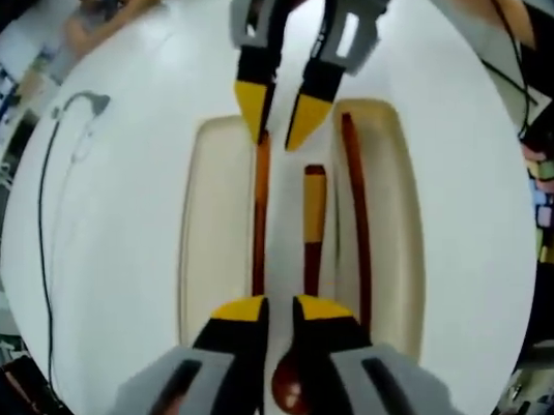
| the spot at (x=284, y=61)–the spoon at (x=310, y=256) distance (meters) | 0.194 |
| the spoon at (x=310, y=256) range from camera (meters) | 0.132 |
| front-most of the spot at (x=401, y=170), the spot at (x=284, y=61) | spot at (x=401, y=170) |
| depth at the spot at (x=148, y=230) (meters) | 0.153 |
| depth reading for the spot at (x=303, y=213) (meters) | 0.140 |
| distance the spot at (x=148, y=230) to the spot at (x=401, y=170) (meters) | 0.202 |
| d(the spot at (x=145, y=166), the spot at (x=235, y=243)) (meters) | 0.118 |
